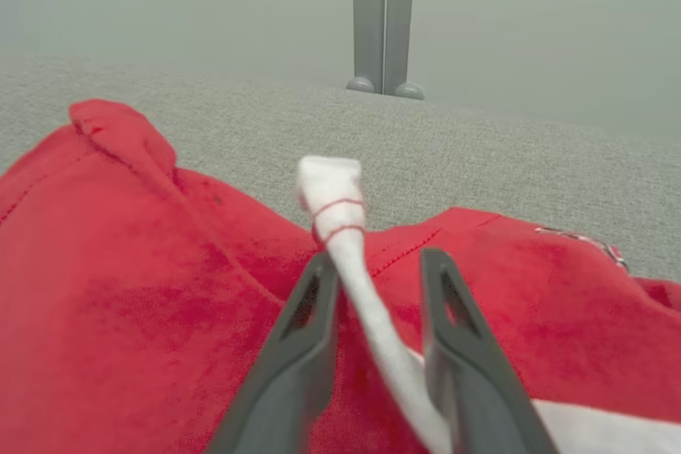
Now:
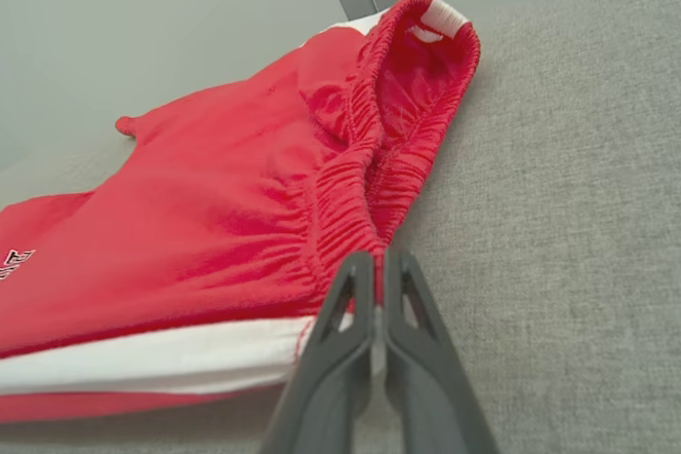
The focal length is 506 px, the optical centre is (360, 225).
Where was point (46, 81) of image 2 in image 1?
out of view
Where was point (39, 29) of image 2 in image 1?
out of view
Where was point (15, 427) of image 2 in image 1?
out of view
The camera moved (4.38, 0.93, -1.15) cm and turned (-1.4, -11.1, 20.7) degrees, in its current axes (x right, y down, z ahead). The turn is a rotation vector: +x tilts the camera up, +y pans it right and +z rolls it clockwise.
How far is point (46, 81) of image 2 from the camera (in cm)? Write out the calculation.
Same point in image 1: out of view, so can't triangulate
Estimated depth ~ 82.6 cm
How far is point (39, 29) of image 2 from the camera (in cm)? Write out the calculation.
Same point in image 1: out of view, so can't triangulate
Estimated depth ~ 75.1 cm
